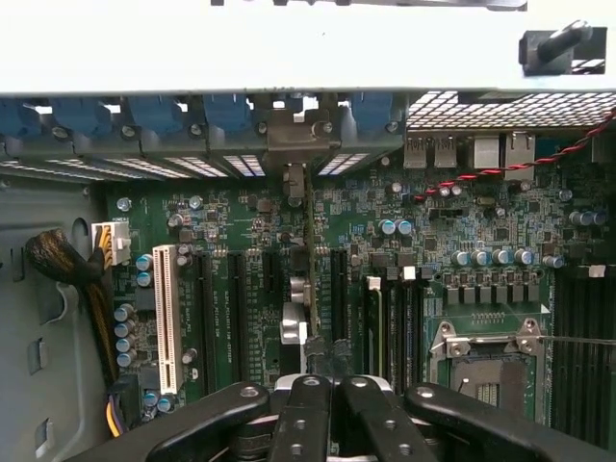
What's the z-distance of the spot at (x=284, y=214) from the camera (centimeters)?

approximately 22.8 cm

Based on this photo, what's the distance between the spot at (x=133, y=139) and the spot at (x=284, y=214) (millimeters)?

approximately 121 mm

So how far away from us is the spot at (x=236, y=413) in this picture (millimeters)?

approximately 89 mm

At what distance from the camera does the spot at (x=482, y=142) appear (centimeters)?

approximately 20.5 cm

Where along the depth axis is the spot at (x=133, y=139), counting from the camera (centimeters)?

approximately 11.5 cm

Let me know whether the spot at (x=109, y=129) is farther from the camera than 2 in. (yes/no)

yes

